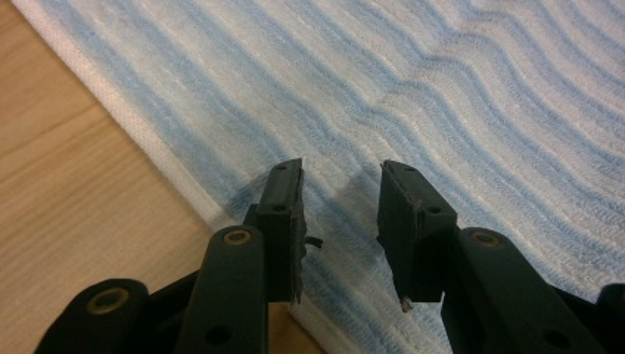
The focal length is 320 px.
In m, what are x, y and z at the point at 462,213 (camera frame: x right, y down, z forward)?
(0.055, 0.013, 0.117)

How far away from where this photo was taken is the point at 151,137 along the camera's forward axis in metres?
0.115

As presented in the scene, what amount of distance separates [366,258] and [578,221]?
84 millimetres

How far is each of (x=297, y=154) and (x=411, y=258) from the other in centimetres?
6.0

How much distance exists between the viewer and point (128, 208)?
0.352 feet

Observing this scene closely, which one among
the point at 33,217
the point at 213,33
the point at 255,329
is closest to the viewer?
the point at 255,329

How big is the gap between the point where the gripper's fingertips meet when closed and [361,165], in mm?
16

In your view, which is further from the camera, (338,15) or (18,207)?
(338,15)

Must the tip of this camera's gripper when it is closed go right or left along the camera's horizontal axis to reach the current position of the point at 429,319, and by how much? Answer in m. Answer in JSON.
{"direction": "right", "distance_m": 0.025}

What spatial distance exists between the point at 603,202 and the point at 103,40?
0.677ft

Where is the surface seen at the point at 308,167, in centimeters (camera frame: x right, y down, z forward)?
(-0.1, -0.4, 11.8)

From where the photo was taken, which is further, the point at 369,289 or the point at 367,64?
the point at 367,64

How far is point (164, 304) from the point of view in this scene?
0.063m

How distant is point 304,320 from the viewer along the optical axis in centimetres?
10.2

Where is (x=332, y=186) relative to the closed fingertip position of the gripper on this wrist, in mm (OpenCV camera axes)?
(-2, -4, 3)

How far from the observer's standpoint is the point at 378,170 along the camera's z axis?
4.73 inches

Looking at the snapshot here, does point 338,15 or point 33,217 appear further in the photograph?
point 338,15

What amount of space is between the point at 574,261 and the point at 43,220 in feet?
0.607

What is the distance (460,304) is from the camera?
0.065 m

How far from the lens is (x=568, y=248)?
4.66 inches

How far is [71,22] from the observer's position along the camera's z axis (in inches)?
5.02

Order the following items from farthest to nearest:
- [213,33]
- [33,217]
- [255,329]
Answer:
[213,33] → [33,217] → [255,329]

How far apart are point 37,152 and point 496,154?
170 millimetres

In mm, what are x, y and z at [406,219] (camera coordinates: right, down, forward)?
(23, 10, 78)

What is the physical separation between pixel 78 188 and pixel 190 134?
0.134ft

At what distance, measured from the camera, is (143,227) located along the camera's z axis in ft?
0.347

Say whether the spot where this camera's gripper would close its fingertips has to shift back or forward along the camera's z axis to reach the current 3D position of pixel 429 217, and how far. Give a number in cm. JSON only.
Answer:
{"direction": "back", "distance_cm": 4.2}
